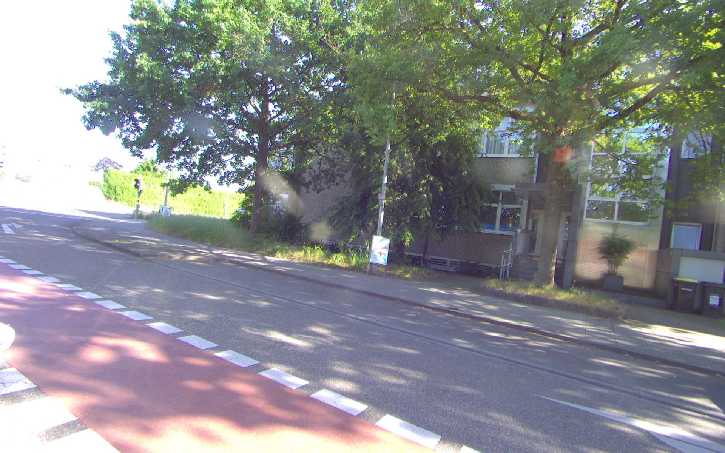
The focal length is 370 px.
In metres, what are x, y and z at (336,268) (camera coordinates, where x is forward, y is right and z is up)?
(12.72, -0.94, -1.05)

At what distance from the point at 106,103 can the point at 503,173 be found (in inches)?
663

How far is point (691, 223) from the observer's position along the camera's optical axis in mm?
15465

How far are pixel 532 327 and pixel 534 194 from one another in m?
9.43

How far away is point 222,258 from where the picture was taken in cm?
1229

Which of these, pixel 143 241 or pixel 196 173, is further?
pixel 196 173

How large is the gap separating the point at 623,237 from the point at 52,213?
107 ft

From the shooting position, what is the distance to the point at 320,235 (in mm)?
17922

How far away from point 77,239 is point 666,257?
75.2 feet

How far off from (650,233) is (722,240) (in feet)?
7.48

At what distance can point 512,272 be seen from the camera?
51.6 feet

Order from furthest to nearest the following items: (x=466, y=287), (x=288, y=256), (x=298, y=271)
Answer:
(x=288, y=256)
(x=466, y=287)
(x=298, y=271)

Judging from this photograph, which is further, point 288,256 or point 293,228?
point 293,228

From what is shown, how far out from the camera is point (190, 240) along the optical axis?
16498 mm

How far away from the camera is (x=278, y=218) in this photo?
59.6 ft

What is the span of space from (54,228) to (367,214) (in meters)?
14.0

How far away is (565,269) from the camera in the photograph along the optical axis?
602 inches

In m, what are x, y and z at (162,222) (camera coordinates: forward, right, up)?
(19.16, -10.37, 0.68)

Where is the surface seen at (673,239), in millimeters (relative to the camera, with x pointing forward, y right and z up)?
(15769, 13068, -118)

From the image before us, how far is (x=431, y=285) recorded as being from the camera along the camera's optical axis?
1123 cm

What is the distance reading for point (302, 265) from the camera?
12611 millimetres

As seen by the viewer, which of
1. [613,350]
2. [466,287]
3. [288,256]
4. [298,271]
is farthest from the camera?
[288,256]

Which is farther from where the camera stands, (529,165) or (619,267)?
(619,267)
